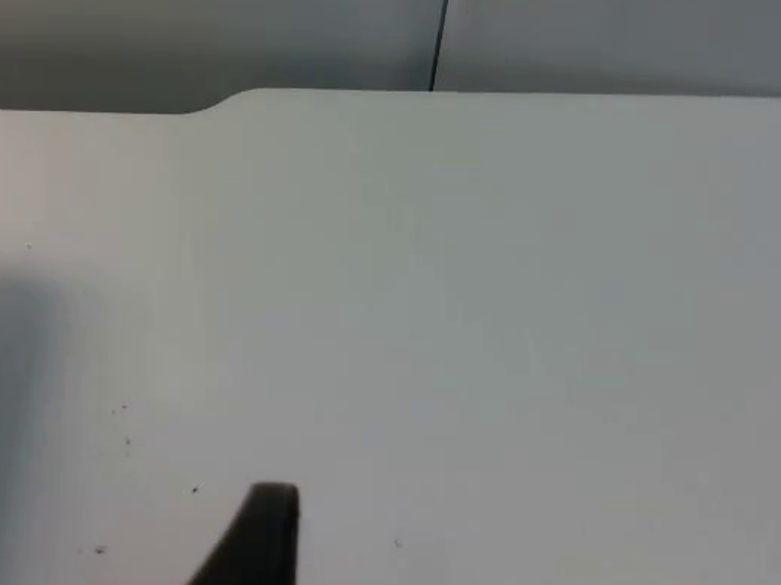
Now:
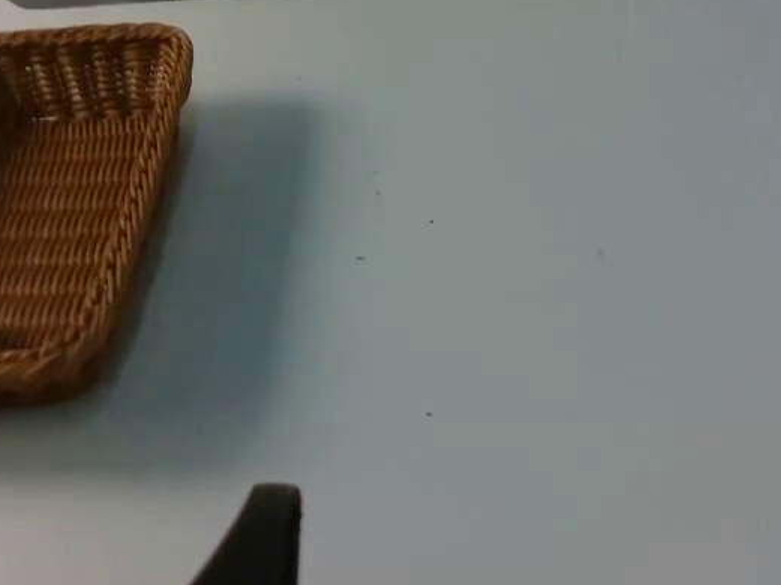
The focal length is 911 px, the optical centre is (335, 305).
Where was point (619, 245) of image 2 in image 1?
[419, 532]
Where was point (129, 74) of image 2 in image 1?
out of view
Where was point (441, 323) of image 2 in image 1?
out of view
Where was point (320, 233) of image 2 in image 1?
[52, 505]
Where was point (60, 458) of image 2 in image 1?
out of view
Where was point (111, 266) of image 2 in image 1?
out of view
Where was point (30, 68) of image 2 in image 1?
out of view
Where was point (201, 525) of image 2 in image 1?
out of view
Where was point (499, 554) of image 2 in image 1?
out of view
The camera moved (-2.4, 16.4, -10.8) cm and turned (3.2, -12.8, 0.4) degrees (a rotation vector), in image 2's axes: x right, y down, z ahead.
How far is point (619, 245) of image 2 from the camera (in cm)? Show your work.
Same point in image 1: (419, 532)
Lens distortion: small
With the camera's turn undone = (419, 532) rotated by (-3.2, 12.8, -0.4) degrees = (637, 598)
Shift in y = 598 - 245 = 353 px
Pixels from centre = 598 - 305 = 293 px
Depth = (focal length * move down - pixels from centre * move ahead) / shift = (911 * 16.4 - 293 * (-10.8)) / 353 = (14940.4 - (-3164.4)) / 353 = 18104.8 / 353 = 51.3 cm
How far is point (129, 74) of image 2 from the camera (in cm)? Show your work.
Same point in image 1: out of view, so can't triangulate
Depth by eye ~ 63.7 cm
